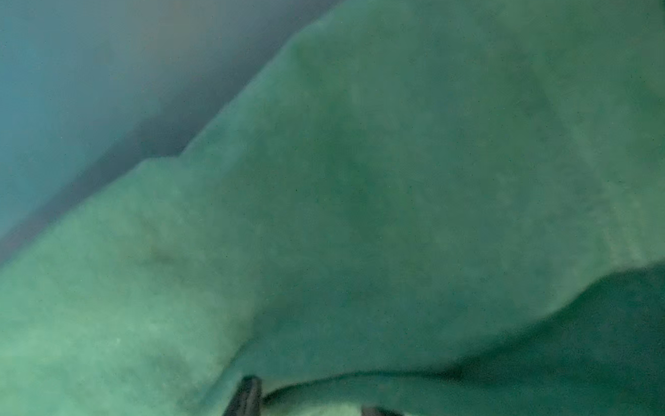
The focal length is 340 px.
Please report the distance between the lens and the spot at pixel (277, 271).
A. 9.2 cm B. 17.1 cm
A. 9.2 cm
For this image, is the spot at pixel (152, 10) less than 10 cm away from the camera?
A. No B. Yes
B. Yes
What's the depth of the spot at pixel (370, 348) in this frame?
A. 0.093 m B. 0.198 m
A. 0.093 m
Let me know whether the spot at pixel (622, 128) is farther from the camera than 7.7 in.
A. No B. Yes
A. No
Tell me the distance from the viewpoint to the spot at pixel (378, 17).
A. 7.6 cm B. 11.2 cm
A. 7.6 cm
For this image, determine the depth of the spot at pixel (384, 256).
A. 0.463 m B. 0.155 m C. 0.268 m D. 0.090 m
D. 0.090 m
